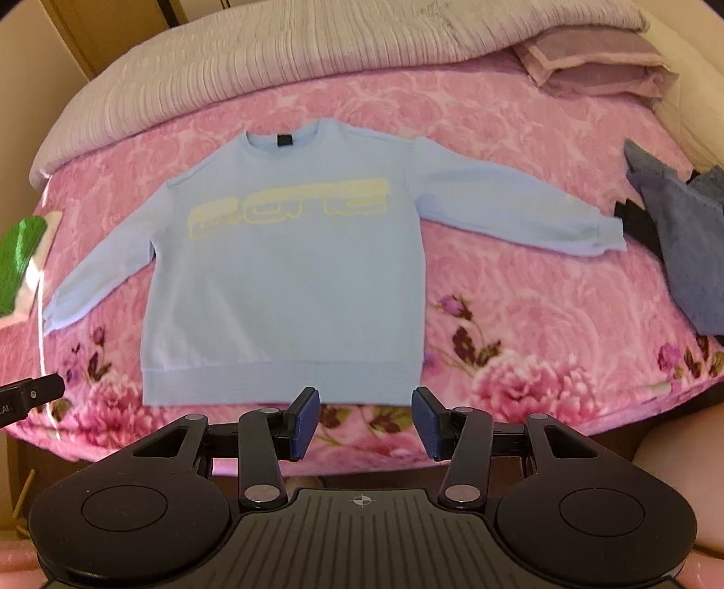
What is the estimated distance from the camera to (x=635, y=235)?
0.48m

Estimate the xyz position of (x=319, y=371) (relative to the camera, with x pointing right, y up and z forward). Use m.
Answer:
(-0.057, -0.102, 0.447)

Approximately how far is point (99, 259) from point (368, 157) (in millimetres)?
615

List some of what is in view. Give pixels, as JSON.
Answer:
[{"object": "mauve pillow", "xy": [600, 65]}]

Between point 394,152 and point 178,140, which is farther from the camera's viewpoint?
point 178,140

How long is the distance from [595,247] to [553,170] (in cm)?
19.9

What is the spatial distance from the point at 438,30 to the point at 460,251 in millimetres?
631

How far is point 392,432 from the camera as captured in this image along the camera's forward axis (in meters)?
0.41

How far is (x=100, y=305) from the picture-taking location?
0.54 meters

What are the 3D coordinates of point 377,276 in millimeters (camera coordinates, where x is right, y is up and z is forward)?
(23, 26, 499)

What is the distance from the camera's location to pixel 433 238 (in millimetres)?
529

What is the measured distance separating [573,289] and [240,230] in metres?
0.56

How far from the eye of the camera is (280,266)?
0.52 meters

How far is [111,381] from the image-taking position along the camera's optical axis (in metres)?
0.47

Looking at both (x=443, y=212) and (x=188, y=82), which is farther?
(x=188, y=82)

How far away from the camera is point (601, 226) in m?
0.49

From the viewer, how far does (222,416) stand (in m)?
0.44
